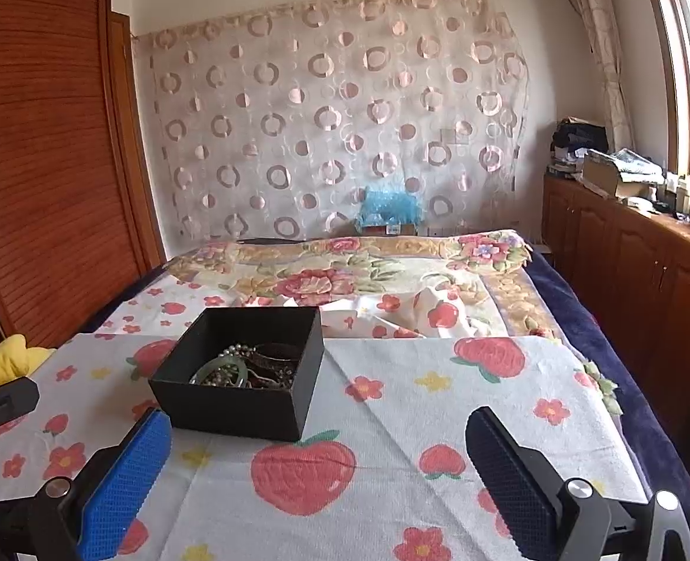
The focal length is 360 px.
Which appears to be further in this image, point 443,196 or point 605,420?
point 443,196

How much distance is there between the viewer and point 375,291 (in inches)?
43.10

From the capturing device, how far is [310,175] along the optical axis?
203.3 centimetres

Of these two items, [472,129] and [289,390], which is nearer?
[289,390]

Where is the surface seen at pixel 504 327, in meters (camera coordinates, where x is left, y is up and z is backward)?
(-0.414, -0.113, -0.870)

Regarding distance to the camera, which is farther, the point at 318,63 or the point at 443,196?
the point at 443,196

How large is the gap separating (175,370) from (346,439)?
16.5 centimetres

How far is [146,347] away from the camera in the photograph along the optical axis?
0.41 metres

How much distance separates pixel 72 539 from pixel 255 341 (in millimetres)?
334

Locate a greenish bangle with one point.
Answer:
(222,371)

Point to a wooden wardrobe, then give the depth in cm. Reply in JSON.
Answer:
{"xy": [27, 149], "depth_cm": 68.2}

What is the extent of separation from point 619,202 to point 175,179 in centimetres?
242.5

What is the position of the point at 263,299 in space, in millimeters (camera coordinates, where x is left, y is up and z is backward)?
(241, -55, -1061)

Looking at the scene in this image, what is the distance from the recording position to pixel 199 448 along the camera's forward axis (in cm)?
25.8

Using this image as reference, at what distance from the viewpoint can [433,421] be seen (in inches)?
10.84

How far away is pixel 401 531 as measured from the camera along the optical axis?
0.19m

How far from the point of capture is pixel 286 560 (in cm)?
17.1

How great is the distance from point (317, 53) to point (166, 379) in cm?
199.1

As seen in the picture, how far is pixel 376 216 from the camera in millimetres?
2037
